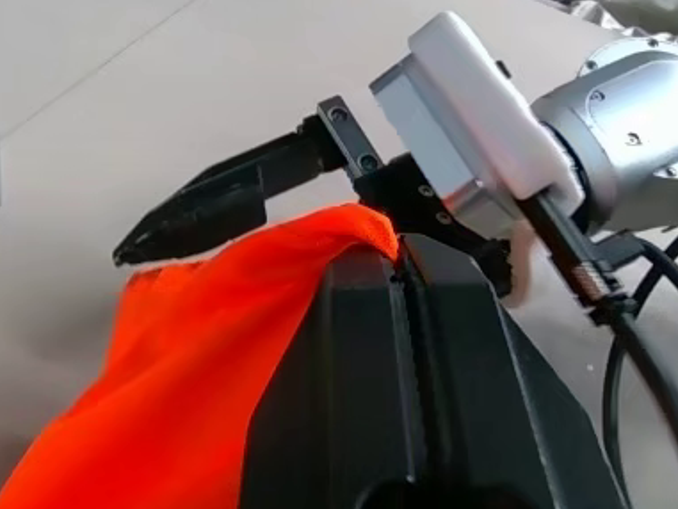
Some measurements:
Quick one: depth of the spot at pixel [376, 353] in centimeters? Round it. Reply in plain English. Answer: Looks like 7 cm.
Find the depth of the spot at pixel [244, 347]. Answer in centimeters. Round it. Reply in plain English. Answer: 11 cm.
Could you tell me how far apart the spot at pixel [274, 433] and the spot at pixel [529, 214] really are in centimeters? Round it. Reply in plain English. Answer: Close to 12 cm.
Let me know whether the spot at pixel [159, 406] is farther from the camera than 5 cm. Answer: yes
Camera-to-spot at pixel [205, 321] range in centimeters? Round it. Reply in plain English. Answer: Somewhere near 12 cm.
